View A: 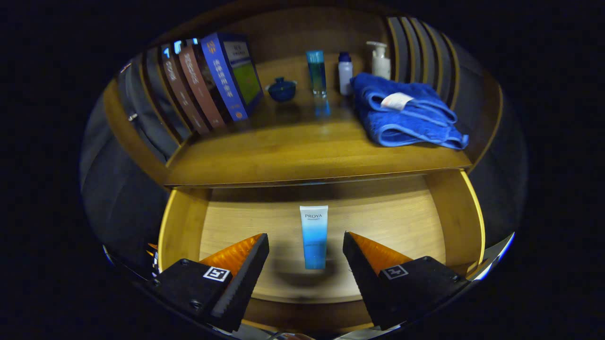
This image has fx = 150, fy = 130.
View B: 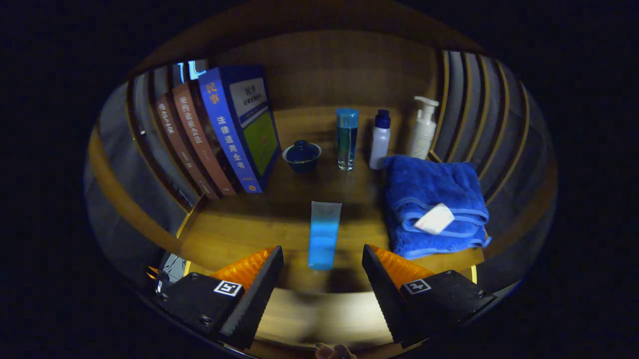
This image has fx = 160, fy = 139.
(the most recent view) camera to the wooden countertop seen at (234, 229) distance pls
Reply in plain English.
About 24.1 centimeters from the camera.
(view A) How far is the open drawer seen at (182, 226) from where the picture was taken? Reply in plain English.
Its depth is about 18.7 centimeters.
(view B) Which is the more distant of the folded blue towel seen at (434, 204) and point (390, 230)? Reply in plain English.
Point (390, 230) is the farther one.
